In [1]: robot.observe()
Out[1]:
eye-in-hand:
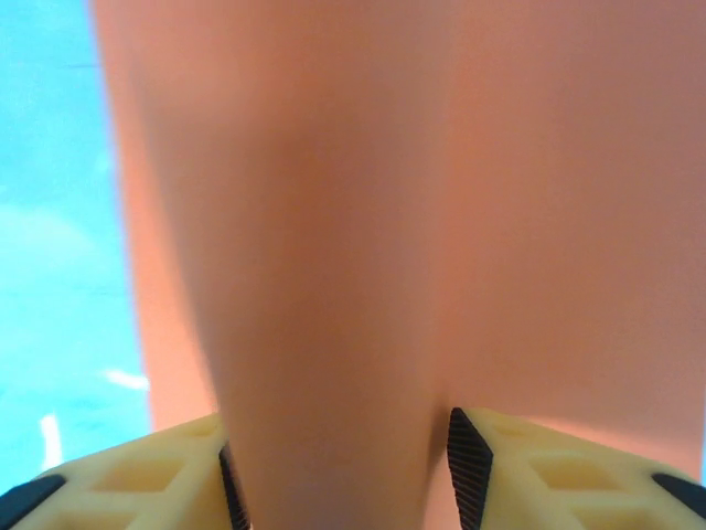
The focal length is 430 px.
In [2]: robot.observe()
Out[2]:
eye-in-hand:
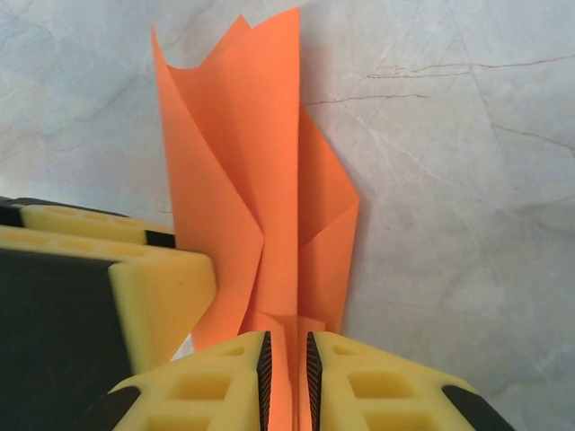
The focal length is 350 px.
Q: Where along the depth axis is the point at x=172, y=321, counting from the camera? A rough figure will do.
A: 10 centimetres
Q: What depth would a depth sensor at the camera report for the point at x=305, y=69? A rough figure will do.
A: 12 centimetres
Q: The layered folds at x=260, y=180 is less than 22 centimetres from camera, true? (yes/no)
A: yes
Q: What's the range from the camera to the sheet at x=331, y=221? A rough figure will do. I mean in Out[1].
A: 9 centimetres
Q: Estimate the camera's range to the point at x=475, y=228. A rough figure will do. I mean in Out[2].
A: 9 centimetres
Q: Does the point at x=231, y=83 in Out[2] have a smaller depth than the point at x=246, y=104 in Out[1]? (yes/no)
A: no
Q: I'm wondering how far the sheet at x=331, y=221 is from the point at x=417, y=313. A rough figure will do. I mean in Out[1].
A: 3 centimetres
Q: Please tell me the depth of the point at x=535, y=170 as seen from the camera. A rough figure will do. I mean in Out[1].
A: 8 centimetres
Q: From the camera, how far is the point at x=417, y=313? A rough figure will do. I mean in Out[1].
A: 10 centimetres
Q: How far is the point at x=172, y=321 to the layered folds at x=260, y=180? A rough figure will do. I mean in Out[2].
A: 5 centimetres
